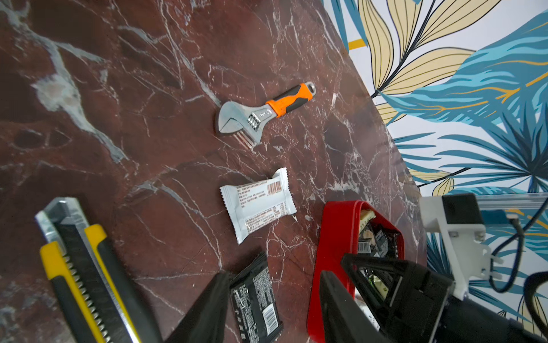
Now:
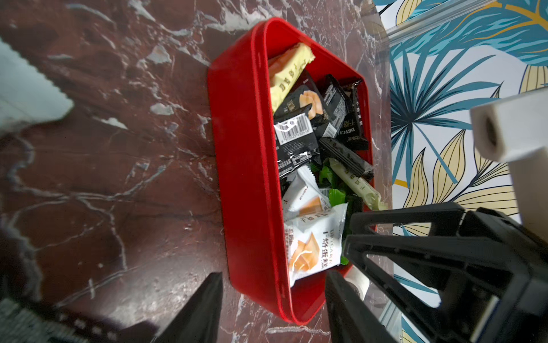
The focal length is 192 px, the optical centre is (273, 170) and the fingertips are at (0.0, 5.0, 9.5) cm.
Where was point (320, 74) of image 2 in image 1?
[374, 222]
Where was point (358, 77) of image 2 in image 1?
[397, 231]
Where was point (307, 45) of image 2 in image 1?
[373, 211]
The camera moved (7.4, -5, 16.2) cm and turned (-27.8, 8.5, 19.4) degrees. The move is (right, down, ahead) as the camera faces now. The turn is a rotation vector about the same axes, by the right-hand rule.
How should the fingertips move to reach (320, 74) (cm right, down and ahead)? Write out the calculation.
In image 1: (374, 222)
Lens distortion: small, but non-square pixels can throw off triangulation
Depth ≈ 20.8 cm
Right of the camera ≈ 5.1 cm
Down from the camera ≈ -9.7 cm
Offset = (right, down, depth) - fingertips = (5.1, -9.7, 20.8) - (0.0, 5.0, 9.5) = (5.1, -14.7, 11.3) cm
Between the fingers? no
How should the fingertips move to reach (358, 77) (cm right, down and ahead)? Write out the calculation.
In image 1: (397, 231)
Lens distortion: small, but non-square pixels can throw off triangulation
Depth ≈ 22.5 cm
Right of the camera ≈ 10.0 cm
Down from the camera ≈ -10.2 cm
Offset = (right, down, depth) - fingertips = (10.0, -10.2, 22.5) - (0.0, 5.0, 9.5) = (10.0, -15.2, 13.0) cm
Between the fingers? no
